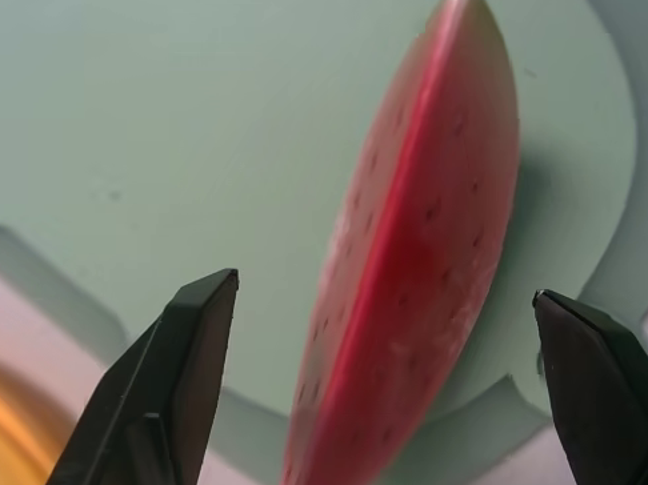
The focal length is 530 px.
Input: If you stretched a string from the spot at (548, 175) straight to the spot at (627, 404), how long would it be? No need to be exact.
Output: 9 centimeters
Input: The spot at (591, 164) is it farther from camera than the spot at (79, 467)? Return a boolean.
Output: True
Input: How far does the camera sit from the spot at (551, 208)? No need to be exact.
Output: 15 centimeters
Input: i need the depth for the spot at (627, 404)
No need to be exact.
Output: 8 centimeters
Input: which one is more distant the spot at (522, 239) or the spot at (610, 409)
Output: The spot at (522, 239)
Input: Camera distance of the spot at (548, 175)? No need to be exact.
Output: 15 centimeters
Input: For the log: distance between the spot at (610, 409) and the spot at (551, 208)? No need to be exact.
Output: 8 centimeters
